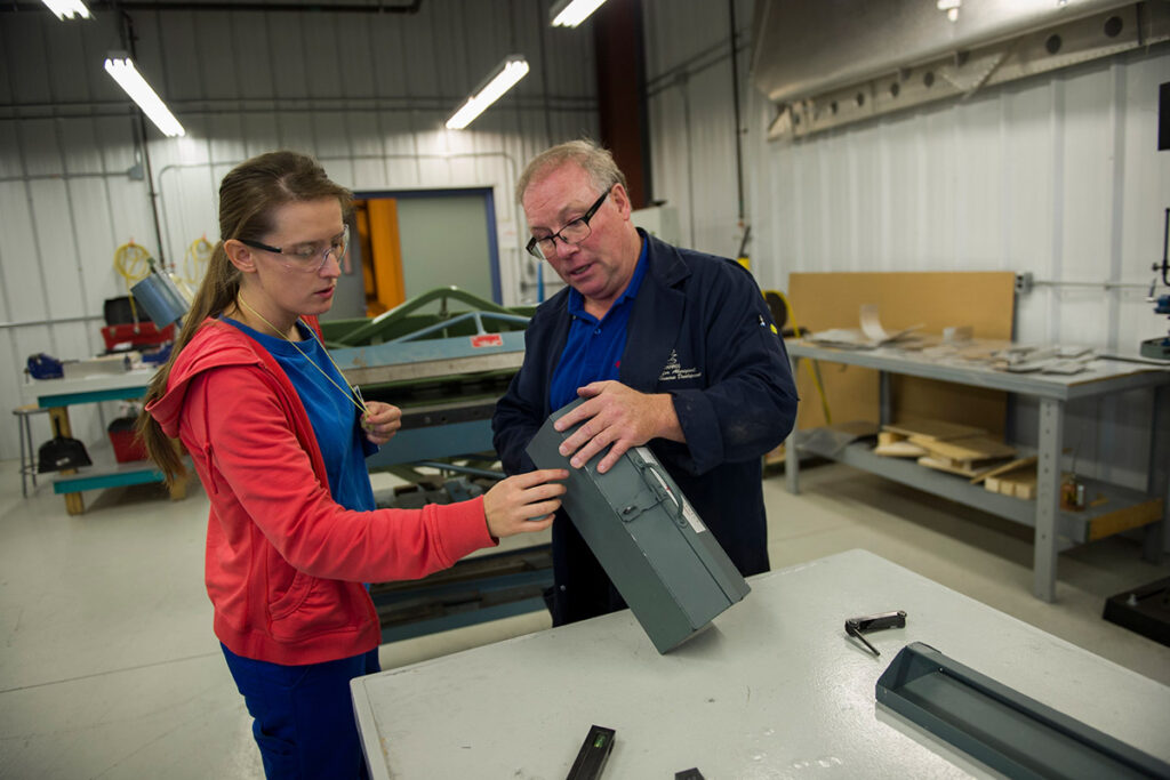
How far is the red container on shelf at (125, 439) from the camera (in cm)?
468.4
